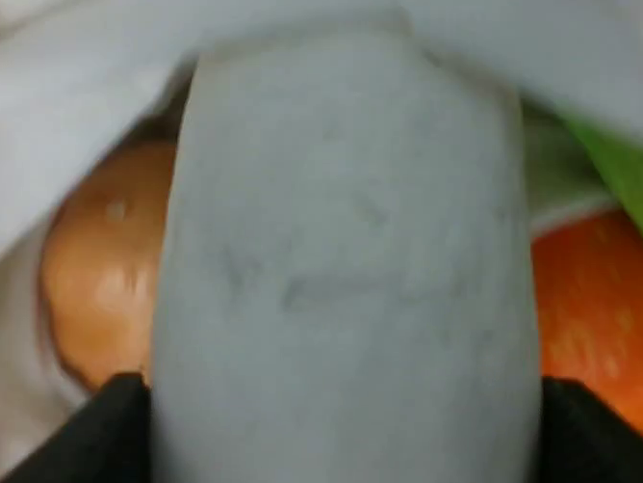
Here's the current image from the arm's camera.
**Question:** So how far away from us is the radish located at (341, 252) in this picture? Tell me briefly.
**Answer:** Looks like 3.8in.

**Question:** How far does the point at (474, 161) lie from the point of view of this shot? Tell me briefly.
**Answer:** 4.2in.

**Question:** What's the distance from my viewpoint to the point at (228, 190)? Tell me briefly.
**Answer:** 4.1in, roughly.

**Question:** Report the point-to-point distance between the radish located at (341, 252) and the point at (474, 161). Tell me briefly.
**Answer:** It comes to 0.9in.

